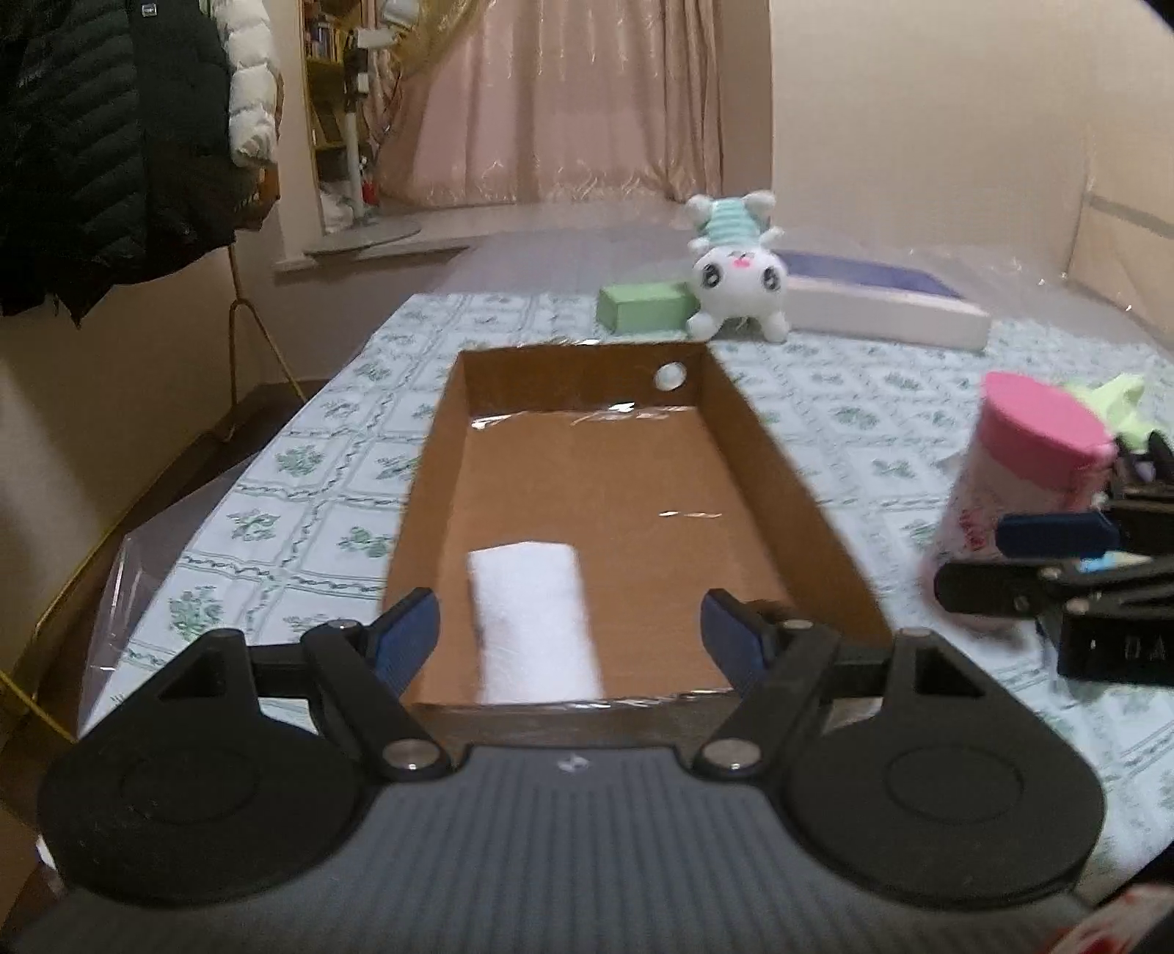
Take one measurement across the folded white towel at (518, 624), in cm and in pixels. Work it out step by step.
Physical span ≈ 5.6 cm
Opposite edges: (476, 628), (588, 618)
Apparent span = √((588 − 476)² + (628 − 618)²) = 112 px
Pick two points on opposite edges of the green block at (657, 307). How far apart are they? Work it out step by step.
Physical span ≈ 13.0 cm
Opposite edges: (596, 311), (696, 305)
Apparent span = √((696 − 596)² + (311 − 305)²) = 100 px
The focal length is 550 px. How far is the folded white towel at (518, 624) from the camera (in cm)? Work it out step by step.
Distance = focal length × physical span ÷ apparent span = 550 × 5.6 ÷ 112 = 27.5 cm
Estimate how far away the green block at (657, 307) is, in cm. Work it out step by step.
Distance = focal length × physical span ÷ apparent span = 550 × 13.0 ÷ 100 = 71.5 cm
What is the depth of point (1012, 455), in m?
0.217
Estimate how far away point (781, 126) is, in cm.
121.1
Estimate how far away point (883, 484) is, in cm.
38.6
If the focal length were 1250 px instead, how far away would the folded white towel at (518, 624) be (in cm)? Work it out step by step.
Distance = focal length × physical span ÷ apparent span = 1250 × 5.6 ÷ 112 = 62.5 cm
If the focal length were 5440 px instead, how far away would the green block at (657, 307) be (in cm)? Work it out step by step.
Distance = focal length × physical span ÷ apparent span = 5440 × 13.0 ÷ 100 = 707.2 cm
